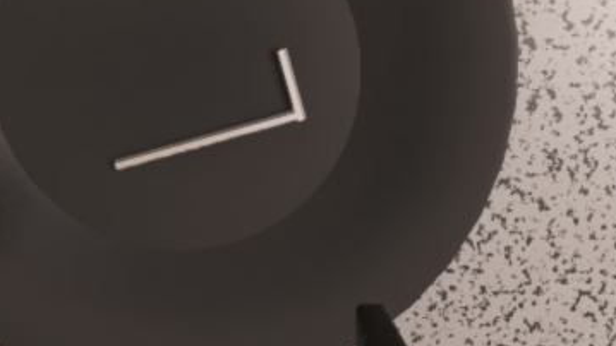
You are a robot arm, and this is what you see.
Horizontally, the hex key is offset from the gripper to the right.
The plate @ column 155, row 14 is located 11.1 centimetres from the end effector's fingertips.
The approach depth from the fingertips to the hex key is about 9.7 centimetres.
